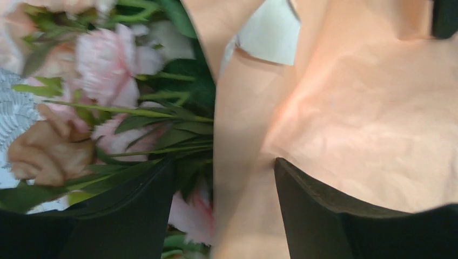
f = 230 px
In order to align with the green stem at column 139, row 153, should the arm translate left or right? left
